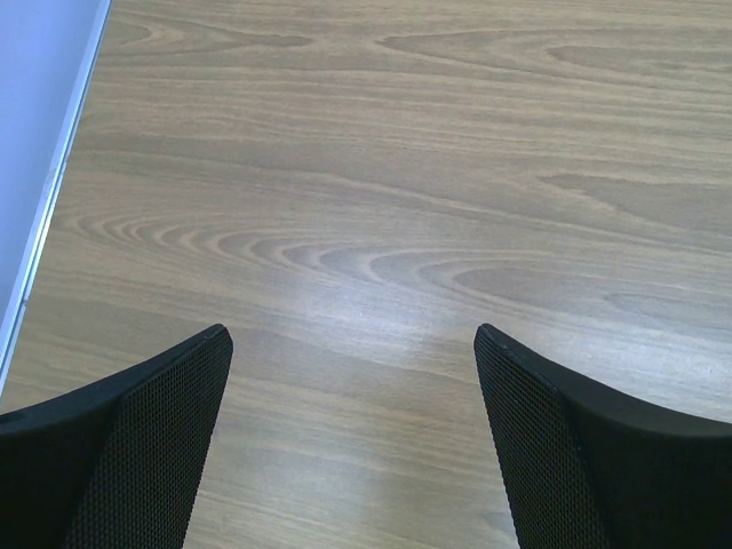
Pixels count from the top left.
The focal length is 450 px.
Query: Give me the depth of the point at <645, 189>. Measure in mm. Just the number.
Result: 290
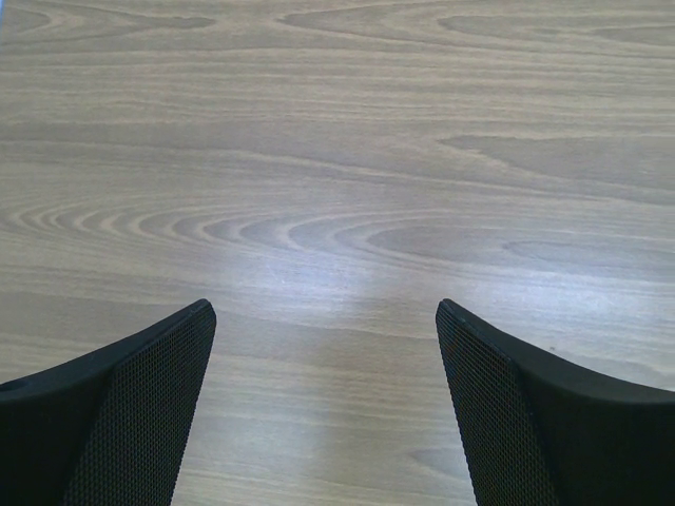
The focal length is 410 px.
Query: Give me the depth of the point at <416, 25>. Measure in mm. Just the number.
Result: 309
